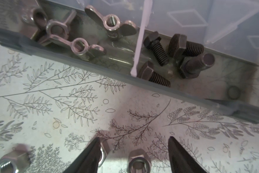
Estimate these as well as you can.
[INFO] side offset from the jaws to the silver nut at (139,162): 5 mm to the right
[INFO] TCP vertical move in camera frame for the silver nut at (139,162): down
[INFO] sensor-to-silver nut at (139,162) distance: 112 mm
